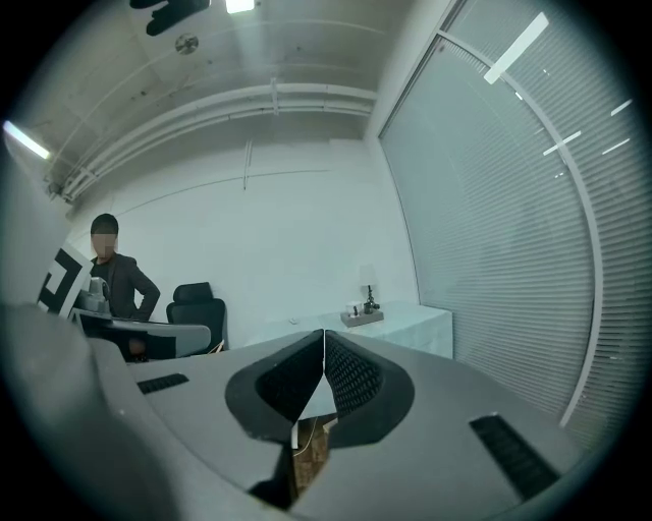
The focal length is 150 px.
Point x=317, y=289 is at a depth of 49 in.
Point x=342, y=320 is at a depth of 39 in.
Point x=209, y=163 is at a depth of 50 in.
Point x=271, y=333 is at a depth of 35 in.
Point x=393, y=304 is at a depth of 47 in.
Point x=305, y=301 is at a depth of 48 in.
